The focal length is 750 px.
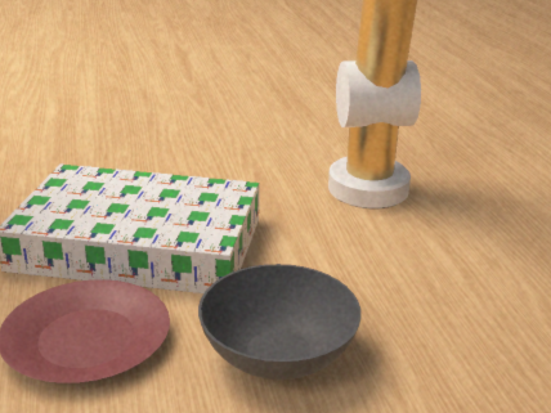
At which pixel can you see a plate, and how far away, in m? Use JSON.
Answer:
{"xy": [83, 331], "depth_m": 0.811}

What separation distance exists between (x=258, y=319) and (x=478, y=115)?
78.2 cm

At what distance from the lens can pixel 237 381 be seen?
0.752 metres

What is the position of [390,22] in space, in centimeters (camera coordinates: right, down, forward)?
(14.7, -23.6, 95.5)

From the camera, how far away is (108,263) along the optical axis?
2.902 feet

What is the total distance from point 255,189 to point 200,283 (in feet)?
0.576

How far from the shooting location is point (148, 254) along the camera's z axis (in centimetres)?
86.9

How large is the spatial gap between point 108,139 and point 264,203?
0.345 meters

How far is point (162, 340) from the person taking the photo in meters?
0.778

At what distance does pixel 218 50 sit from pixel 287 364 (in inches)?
46.21

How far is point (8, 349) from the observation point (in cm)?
76.4

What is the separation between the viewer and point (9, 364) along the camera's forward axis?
74.0 cm

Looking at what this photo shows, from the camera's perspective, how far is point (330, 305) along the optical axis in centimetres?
81.5

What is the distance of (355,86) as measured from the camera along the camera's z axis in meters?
1.007

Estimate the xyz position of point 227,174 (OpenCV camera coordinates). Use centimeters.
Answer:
(-7.5, -5.0, 116.9)

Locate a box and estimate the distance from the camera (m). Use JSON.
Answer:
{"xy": [131, 228], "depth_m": 0.901}

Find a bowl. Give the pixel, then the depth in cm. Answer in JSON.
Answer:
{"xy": [280, 319], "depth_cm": 83.0}
